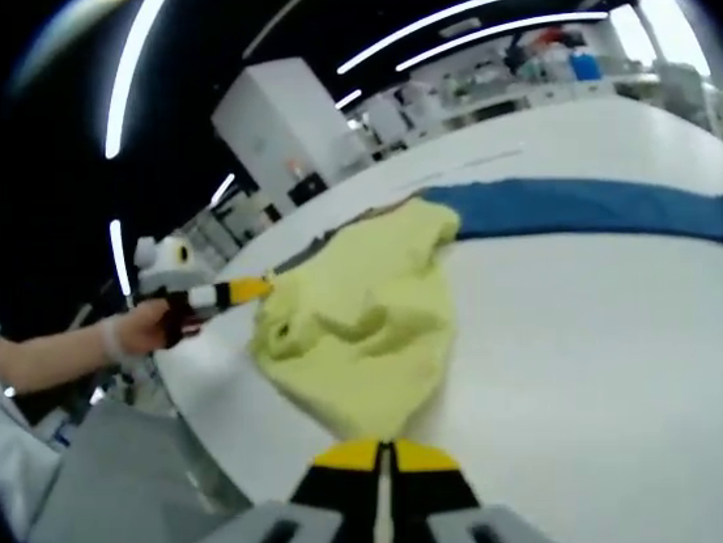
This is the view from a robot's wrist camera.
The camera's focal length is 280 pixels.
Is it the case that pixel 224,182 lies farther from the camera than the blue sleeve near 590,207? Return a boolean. true
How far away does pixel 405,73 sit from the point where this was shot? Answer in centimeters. 525.5 cm
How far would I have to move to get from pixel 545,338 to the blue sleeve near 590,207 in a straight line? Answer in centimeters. 15.6 cm
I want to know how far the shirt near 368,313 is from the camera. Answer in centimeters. 21.6 cm
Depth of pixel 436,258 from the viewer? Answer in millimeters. 262 mm
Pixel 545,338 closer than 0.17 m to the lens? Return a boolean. true
